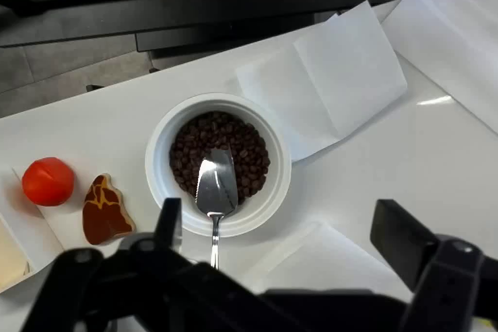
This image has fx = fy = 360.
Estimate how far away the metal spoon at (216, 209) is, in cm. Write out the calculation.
Physical size: about 4.0 cm
Endpoints: (199, 209), (234, 209)
Apparent size = 234 - 199 = 35 px
Distance from the camera = focal length * physical size / apparent size = 360 * 4.0 / 35 = 41.1 cm
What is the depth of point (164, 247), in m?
0.116
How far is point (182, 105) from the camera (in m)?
0.369
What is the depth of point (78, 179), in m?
0.458
